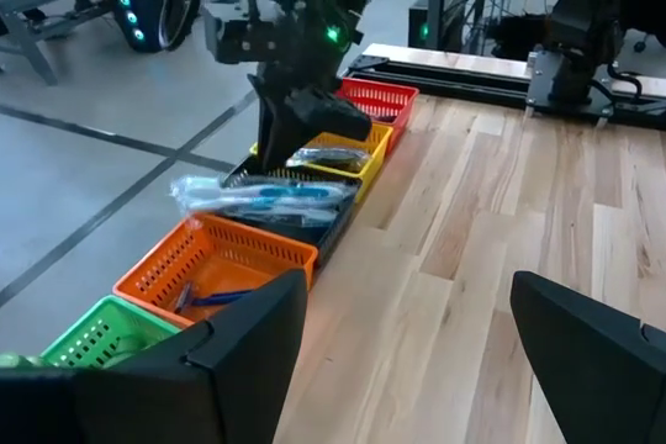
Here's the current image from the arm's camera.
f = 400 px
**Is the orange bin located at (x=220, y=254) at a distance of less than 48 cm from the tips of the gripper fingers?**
Yes

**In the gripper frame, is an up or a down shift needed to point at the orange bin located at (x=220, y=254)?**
Down

